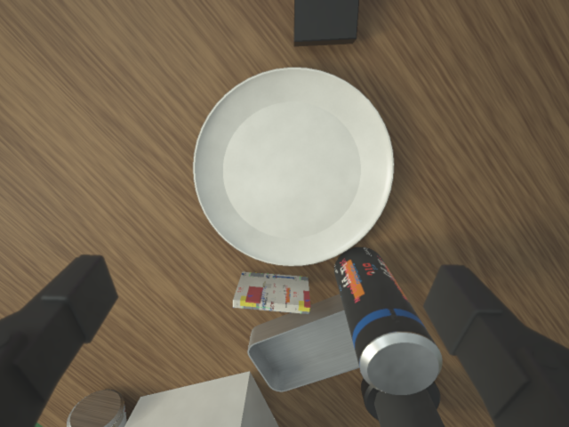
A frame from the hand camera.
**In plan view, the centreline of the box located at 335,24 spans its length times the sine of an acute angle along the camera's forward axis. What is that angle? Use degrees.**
0

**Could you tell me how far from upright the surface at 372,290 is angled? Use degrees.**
0

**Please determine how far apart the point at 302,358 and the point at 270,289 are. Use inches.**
5

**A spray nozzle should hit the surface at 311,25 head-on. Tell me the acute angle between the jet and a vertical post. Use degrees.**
0

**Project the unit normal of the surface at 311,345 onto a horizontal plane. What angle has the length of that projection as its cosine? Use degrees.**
90

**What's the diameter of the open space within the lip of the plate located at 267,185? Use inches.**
7

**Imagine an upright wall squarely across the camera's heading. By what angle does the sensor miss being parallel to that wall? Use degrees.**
71

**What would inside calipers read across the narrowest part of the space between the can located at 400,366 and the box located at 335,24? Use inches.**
8

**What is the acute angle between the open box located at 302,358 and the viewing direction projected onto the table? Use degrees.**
58

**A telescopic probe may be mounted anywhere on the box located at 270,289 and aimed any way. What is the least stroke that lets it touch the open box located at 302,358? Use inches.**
1

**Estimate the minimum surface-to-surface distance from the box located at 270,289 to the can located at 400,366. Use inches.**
1

